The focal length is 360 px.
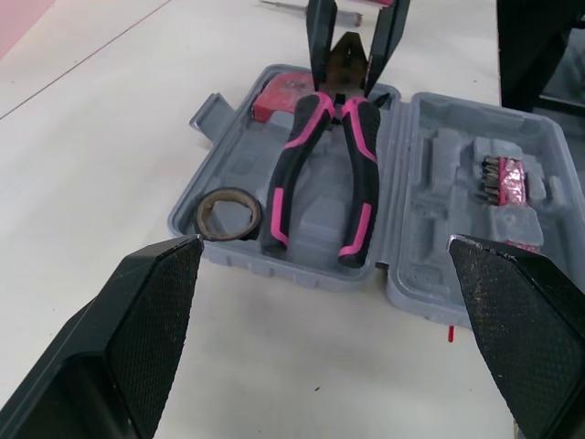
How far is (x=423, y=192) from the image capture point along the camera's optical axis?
0.247m

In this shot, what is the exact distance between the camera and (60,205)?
23.5 centimetres

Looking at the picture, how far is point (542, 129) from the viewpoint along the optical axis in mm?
292

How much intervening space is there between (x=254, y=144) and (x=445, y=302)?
0.169 metres

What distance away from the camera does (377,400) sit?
6.68 inches

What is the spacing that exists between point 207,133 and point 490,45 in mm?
372

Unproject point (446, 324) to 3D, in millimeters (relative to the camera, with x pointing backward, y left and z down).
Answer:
(-190, -83, 56)

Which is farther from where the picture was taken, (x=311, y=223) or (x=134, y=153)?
(x=134, y=153)

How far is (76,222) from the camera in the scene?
0.226 meters

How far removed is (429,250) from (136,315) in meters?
0.190

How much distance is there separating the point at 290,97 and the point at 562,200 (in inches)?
8.32

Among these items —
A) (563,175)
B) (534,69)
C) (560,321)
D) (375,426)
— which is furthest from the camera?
(534,69)

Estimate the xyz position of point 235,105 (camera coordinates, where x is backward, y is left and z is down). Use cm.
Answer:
(-31.1, 4.8, -9.7)

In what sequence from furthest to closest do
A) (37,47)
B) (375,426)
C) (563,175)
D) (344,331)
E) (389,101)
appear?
1. (37,47)
2. (389,101)
3. (563,175)
4. (344,331)
5. (375,426)

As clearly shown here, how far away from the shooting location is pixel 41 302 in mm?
193

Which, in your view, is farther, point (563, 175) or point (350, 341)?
point (563, 175)

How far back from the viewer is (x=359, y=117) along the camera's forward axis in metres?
0.204

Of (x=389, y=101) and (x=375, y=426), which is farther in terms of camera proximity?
(x=389, y=101)

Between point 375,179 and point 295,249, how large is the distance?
0.203 ft

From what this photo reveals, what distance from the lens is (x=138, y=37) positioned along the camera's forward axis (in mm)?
383

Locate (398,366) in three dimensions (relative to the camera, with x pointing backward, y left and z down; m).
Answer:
(-0.179, -0.054, 0.074)

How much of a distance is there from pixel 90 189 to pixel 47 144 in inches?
2.64

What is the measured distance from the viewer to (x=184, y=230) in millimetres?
212
